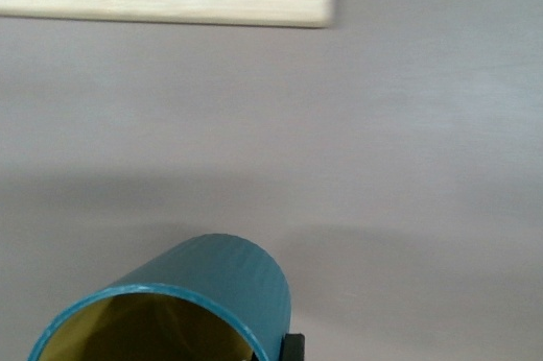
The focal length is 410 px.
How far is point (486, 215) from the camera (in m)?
0.30
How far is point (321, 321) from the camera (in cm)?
31.4
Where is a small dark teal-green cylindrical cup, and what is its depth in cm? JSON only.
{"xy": [183, 323], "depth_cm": 21.7}
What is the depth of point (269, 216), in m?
0.30
